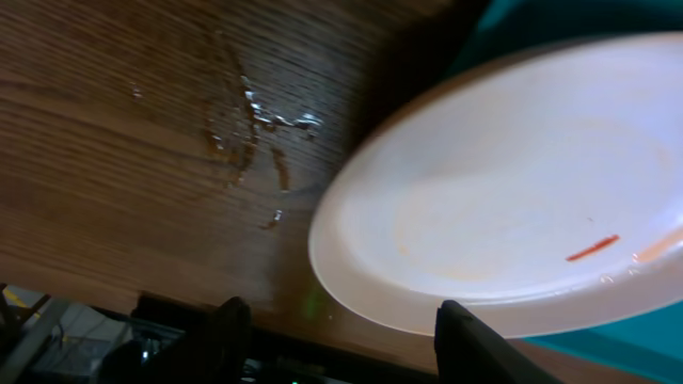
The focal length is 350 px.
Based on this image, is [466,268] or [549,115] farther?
[466,268]

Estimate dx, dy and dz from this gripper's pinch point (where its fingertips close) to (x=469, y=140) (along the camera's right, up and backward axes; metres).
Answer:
(0.043, 0.051, -0.021)

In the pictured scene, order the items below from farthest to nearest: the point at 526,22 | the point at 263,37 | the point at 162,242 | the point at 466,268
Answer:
the point at 162,242, the point at 466,268, the point at 263,37, the point at 526,22

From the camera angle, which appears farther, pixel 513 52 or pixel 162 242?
pixel 162 242

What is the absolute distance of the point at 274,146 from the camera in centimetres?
15.9

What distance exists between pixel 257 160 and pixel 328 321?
6.62 inches

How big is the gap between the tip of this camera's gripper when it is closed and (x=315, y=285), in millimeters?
149

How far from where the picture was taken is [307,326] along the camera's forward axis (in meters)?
0.292

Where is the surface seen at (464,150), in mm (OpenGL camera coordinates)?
(42, 15, -121)

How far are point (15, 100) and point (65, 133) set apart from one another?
22 millimetres

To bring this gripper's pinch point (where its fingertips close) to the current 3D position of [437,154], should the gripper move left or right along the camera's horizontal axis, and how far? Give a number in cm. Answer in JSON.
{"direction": "right", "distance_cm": 3.4}

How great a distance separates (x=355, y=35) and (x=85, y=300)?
342 mm

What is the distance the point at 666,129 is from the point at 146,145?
209 millimetres

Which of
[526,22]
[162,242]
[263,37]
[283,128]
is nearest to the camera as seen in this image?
[526,22]

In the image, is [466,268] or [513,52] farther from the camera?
[466,268]

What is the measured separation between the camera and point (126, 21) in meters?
0.126

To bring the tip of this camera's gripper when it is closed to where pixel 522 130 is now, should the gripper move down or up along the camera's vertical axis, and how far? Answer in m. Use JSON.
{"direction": "up", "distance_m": 0.054}

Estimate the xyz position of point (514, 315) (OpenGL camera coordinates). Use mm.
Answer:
(99, -71, -199)

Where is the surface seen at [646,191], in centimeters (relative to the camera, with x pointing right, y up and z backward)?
(11.9, 0.0, -13.5)

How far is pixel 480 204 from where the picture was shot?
14.4 cm

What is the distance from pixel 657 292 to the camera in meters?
0.167

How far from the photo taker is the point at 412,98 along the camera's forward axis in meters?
0.134

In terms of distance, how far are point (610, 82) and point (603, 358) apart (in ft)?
0.791

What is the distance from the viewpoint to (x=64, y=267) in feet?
0.882

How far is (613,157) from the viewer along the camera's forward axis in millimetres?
123

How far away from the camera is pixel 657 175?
12.8 cm

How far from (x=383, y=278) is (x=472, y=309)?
0.064m
